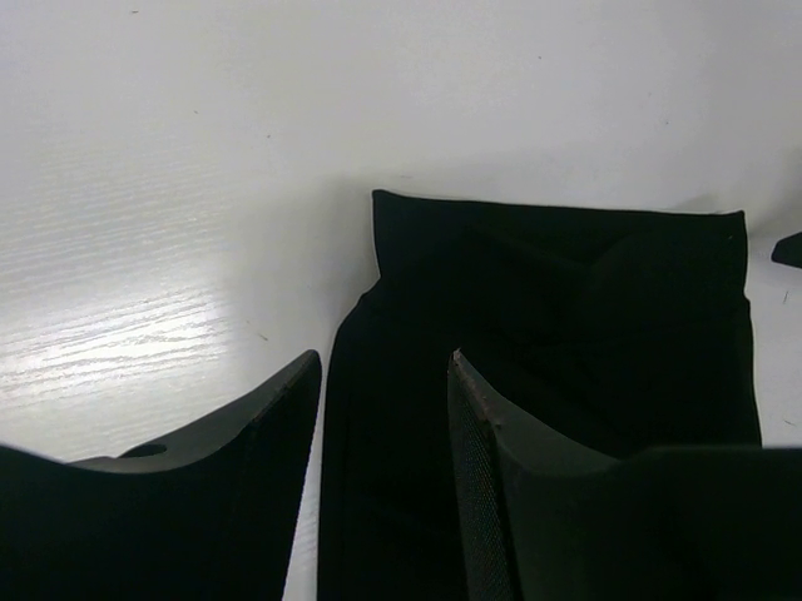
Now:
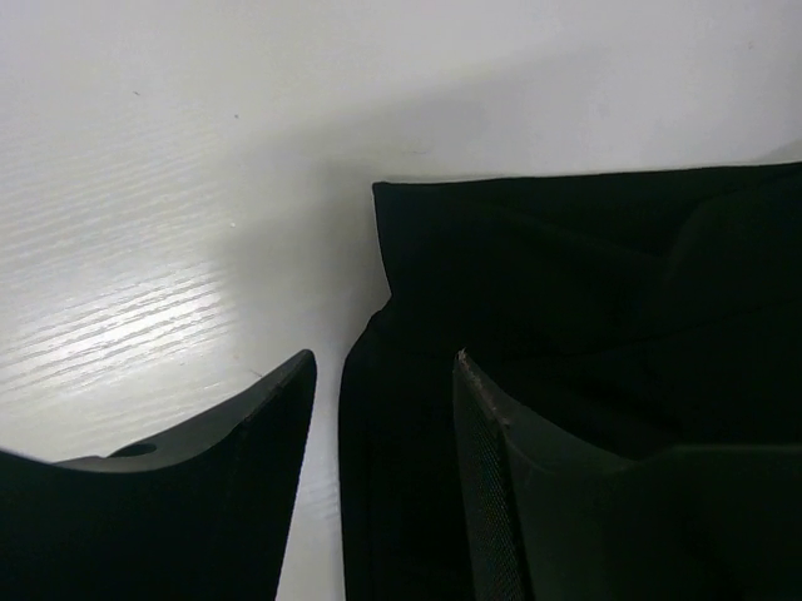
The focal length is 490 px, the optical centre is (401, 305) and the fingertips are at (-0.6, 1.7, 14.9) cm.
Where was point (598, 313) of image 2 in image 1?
[542, 314]
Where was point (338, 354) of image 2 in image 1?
[332, 323]
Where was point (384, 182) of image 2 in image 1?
[381, 190]
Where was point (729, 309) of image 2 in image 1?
[647, 324]
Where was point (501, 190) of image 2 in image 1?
[471, 210]
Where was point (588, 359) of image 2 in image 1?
[533, 350]
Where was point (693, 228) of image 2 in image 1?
[618, 255]
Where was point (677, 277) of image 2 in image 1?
[605, 293]
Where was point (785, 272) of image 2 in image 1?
[691, 298]
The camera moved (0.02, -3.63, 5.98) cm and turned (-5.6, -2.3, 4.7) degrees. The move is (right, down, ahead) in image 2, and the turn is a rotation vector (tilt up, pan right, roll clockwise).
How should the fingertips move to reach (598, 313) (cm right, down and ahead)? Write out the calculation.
In image 1: (542, 314)
Lens distortion: small
With the camera's turn undone = (542, 314) rotated by (5.6, 2.3, -4.7) degrees = (562, 253)
Disparity in y = 253 - 313 = -60 px
Pixels from centre = 253 - 305 = -52 px
Depth = (focal length · move down - pixels from centre · move ahead) / disparity = (490 · (-3.63) - (-52) · 5.98) / (-60) = (-1778.7 - (-310.96)) / (-60) = -1467.74 / (-60) = 24.5 cm
Right of the camera = (x - centre x) · depth / focal length = (598 - 401) · 24.5 / 490 = 9.8 cm
Down from the camera = (y - centre y) · depth / focal length = (313 - 305) · 24.5 / 490 = 0.4 cm
From the fingertips = (right, down, depth) - fingertips = (9.8, 0.4, 24.5) - (-0.6, 1.7, 14.9) = (10.4, -1.3, 9.6) cm
If I closed now, would that point be between the fingertips? no
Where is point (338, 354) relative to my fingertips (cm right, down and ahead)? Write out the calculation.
In image 1: (332, 323)
Lens distortion: small
With the camera's turn undone = (332, 323) rotated by (5.6, 2.3, -4.7) degrees = (352, 280)
Disparity in y = 280 - 354 = -74 px
Pixels from centre = 280 - 305 = -25 px
Depth = (focal length · move down - pixels from centre · move ahead) / disparity = (490 · (-3.63) - (-25) · 5.98) / (-74) = (-1778.7 - (-149.5)) / (-74) = -1629.2 / (-74) = 22.0 cm
Right of the camera = (x - centre x) · depth / focal length = (338 - 401) · 22.0 / 490 = -2.8 cm
Down from the camera = (y - centre y) · depth / focal length = (354 - 305) · 22.0 / 490 = 2.2 cm
From the fingertips = (right, down, depth) - fingertips = (-2.8, 2.2, 22.0) - (-0.6, 1.7, 14.9) = (-2.2, 0.5, 7.1) cm
If I closed now, would that point be between the fingertips? no
